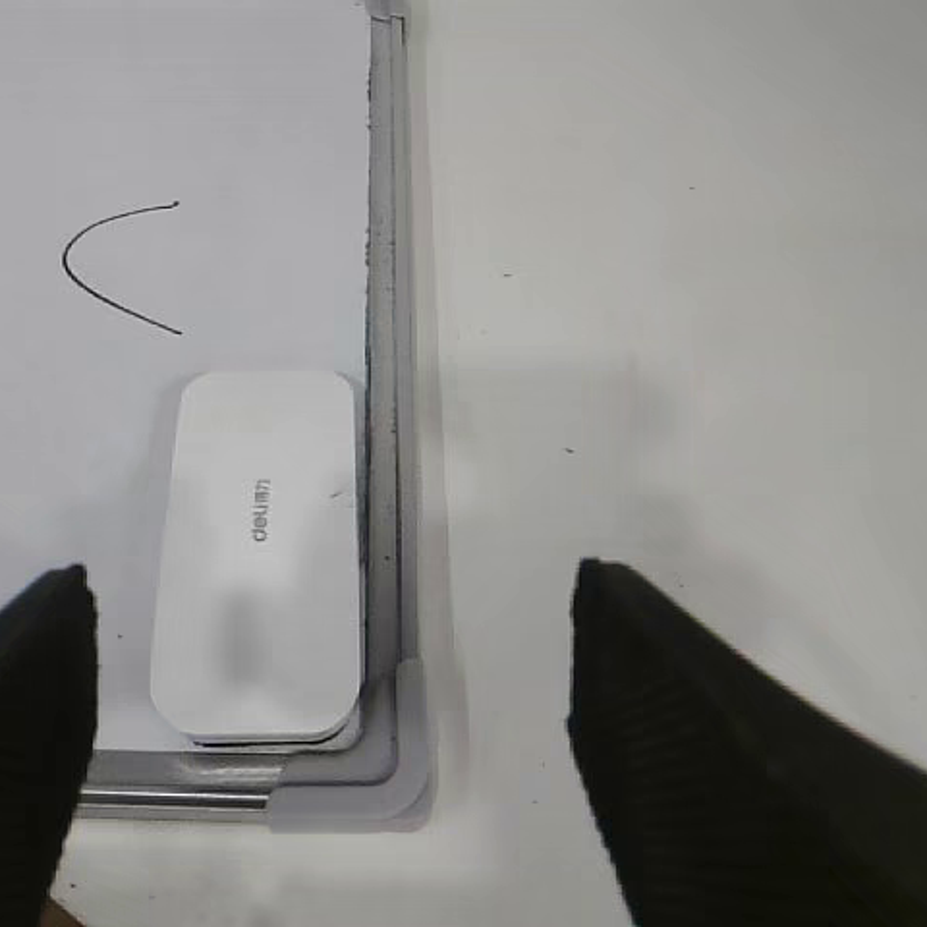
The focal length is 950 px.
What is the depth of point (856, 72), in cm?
47.7
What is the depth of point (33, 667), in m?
0.097
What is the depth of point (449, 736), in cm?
29.2
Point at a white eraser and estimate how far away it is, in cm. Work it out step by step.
Pixel: (257, 561)
Opposite edges: (159, 561), (362, 561)
Size in pixels = 362 - 159 = 203 px
Actual size ~ 6.0 cm
Distance = focal length * actual size / size in pixels = 950 * 6.0 / 203 = 28.1 cm
